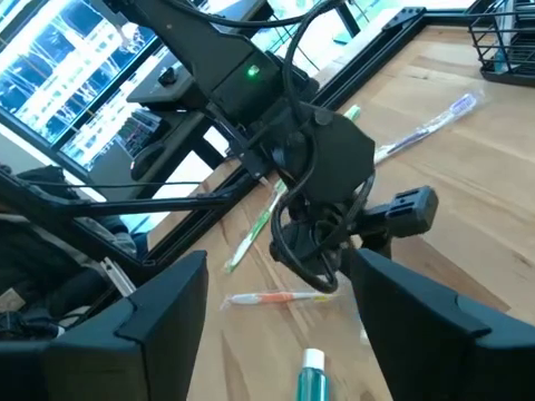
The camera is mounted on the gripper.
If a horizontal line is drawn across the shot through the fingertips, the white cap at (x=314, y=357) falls below it.
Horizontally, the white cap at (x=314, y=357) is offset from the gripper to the right.
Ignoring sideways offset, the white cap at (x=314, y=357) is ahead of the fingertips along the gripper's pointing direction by 20.5 cm.
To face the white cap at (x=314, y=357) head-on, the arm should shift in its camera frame down.
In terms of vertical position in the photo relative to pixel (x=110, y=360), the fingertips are further up.
